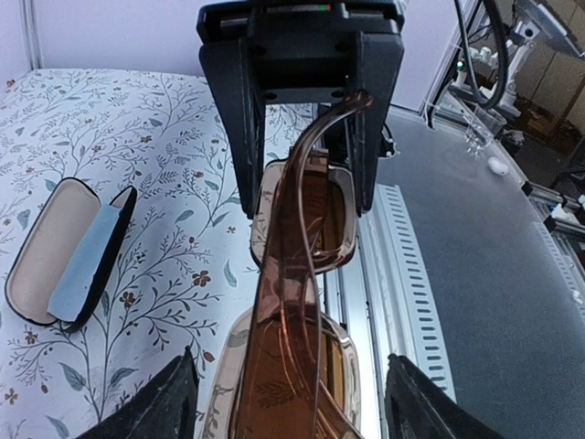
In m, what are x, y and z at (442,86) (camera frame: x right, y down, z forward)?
(0.363, -0.306, 0.637)

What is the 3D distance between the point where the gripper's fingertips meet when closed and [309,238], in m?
0.048

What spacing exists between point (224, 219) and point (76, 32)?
25.78 inches

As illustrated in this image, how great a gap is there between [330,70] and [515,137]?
326.2 cm

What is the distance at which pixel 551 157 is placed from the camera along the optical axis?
3092 millimetres

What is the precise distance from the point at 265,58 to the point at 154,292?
0.732ft

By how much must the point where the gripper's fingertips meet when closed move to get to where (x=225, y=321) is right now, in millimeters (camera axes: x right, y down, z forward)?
(-57, 42, 166)

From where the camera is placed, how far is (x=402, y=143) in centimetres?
56.4

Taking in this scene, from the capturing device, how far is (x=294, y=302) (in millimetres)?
95

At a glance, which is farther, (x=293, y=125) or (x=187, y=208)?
(x=293, y=125)

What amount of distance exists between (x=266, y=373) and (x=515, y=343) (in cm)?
36.9

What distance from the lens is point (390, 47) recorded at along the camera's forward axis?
0.116 meters

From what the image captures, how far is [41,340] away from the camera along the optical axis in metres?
0.197

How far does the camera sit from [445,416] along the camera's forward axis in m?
0.057

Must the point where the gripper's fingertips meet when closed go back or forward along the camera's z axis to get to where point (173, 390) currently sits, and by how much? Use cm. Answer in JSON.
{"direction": "back", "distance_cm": 1.7}

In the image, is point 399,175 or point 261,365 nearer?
point 261,365

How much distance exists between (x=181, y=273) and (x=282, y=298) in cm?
21.5

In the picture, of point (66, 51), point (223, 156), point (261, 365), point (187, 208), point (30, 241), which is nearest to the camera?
point (261, 365)

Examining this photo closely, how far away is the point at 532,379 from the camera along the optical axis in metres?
0.257

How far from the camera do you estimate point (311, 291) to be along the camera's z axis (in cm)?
9.7

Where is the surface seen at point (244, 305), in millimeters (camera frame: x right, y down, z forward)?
(-41, 83, 275)

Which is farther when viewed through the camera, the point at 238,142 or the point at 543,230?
the point at 543,230

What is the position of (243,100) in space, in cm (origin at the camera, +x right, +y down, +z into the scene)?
(-2.0, -4.9, 12.5)

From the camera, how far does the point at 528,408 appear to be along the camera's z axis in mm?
230

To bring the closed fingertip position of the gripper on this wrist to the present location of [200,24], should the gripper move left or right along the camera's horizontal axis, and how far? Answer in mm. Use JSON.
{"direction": "left", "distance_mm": 43}

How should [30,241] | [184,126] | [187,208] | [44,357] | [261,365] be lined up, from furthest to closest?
1. [184,126]
2. [187,208]
3. [30,241]
4. [44,357]
5. [261,365]

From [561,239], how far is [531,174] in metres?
2.645
